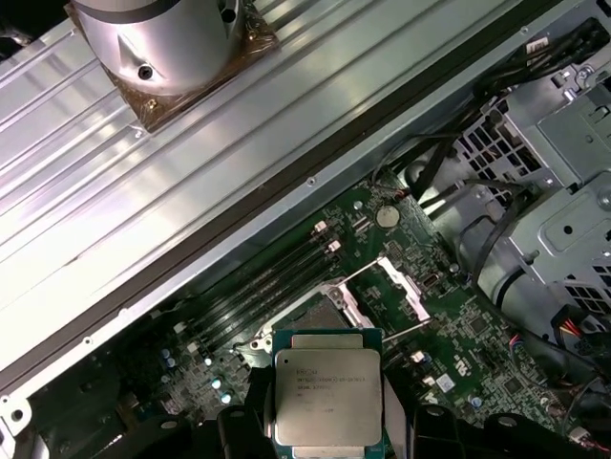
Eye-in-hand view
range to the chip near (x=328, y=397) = 14.7 cm
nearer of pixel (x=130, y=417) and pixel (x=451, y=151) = pixel (x=130, y=417)
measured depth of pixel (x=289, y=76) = 37.6 cm
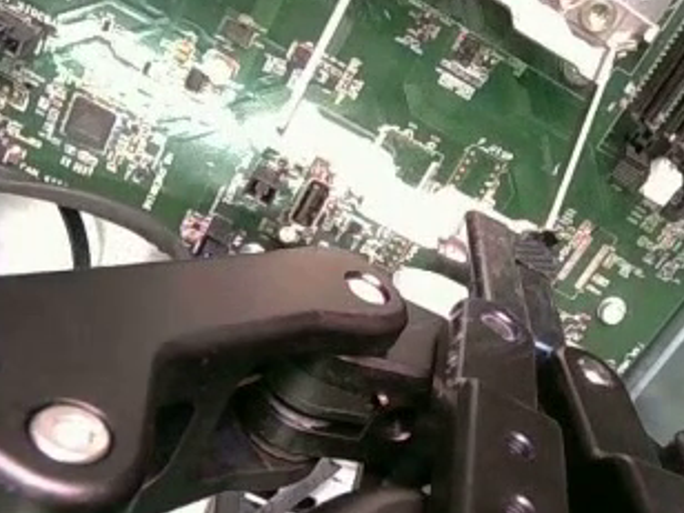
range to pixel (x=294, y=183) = 23.4 cm
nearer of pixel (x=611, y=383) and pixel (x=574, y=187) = pixel (x=611, y=383)
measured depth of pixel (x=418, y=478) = 10.0 cm
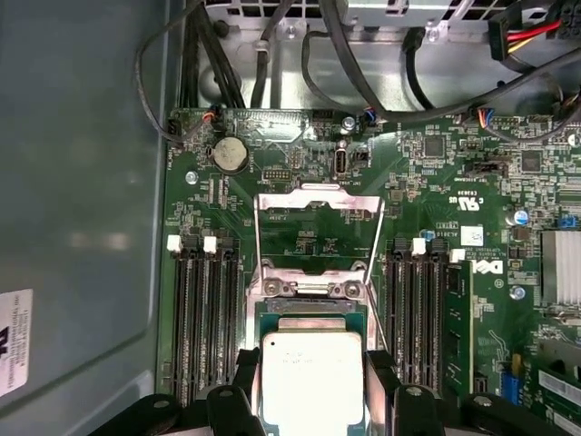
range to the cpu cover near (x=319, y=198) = 16.5 cm
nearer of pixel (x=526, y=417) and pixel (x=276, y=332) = pixel (x=526, y=417)
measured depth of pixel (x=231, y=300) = 21.1 cm
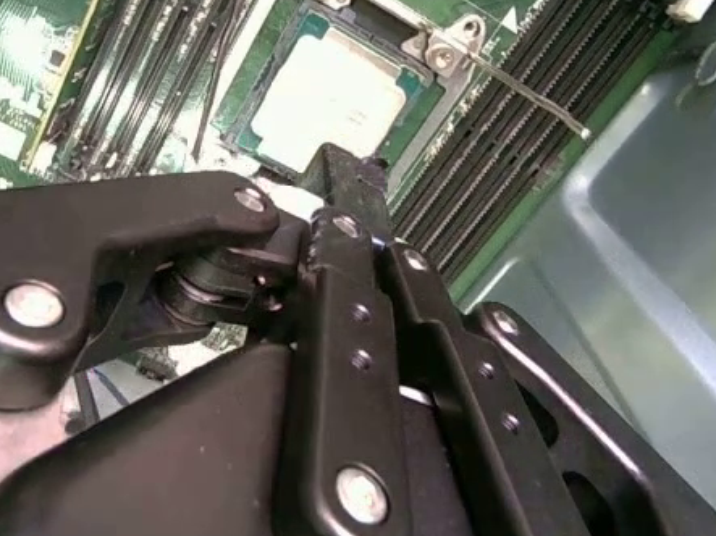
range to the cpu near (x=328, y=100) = 21.1 cm
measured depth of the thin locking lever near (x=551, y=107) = 22.4 cm
